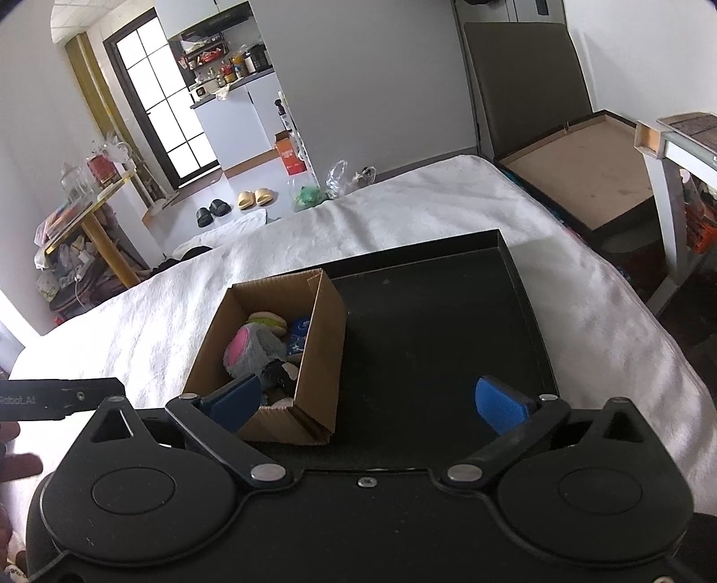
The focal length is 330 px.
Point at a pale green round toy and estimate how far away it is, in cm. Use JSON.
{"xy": [268, 321], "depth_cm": 44.3}
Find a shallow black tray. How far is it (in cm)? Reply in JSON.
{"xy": [439, 323], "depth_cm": 42.1}
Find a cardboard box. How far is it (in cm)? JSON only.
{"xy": [321, 354], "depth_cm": 34.8}
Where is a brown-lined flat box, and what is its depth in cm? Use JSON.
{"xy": [582, 170], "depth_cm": 56.5}
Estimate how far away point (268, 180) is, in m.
2.195
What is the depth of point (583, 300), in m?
0.366
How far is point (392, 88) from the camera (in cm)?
137.3
